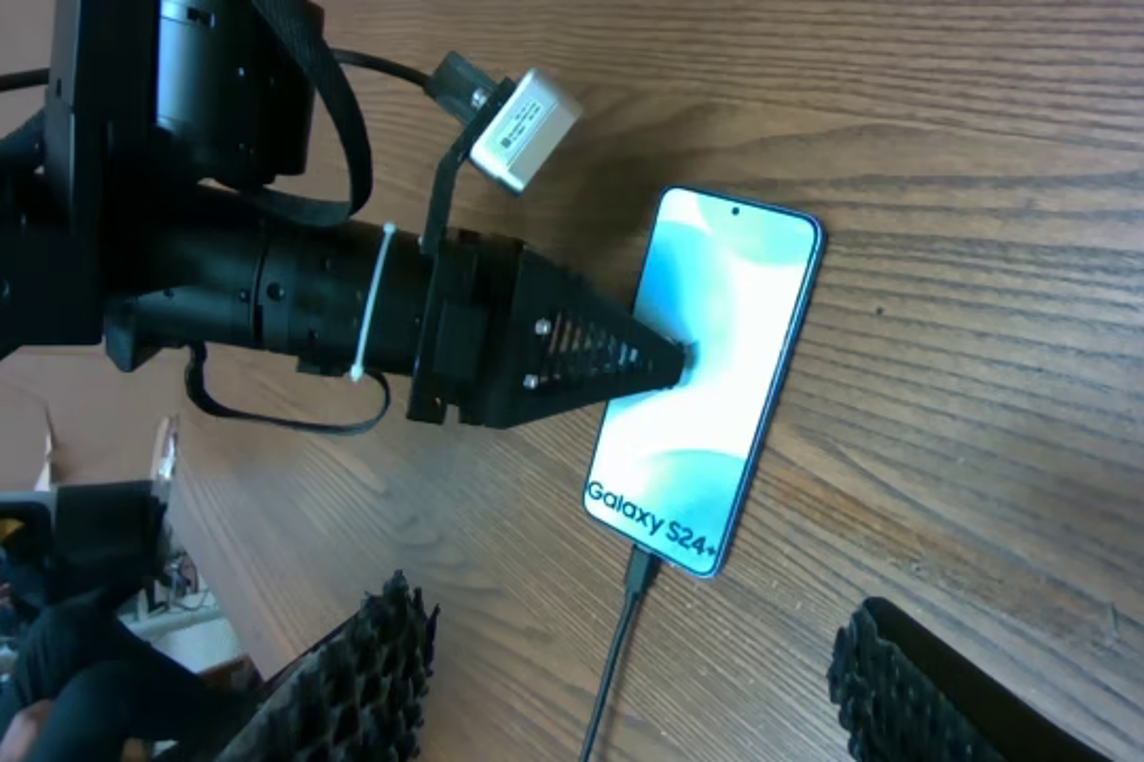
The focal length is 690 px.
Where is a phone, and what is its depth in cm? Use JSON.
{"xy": [731, 261], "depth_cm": 28.9}
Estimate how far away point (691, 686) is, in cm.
31.1
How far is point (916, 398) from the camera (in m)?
0.247
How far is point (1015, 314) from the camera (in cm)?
22.6
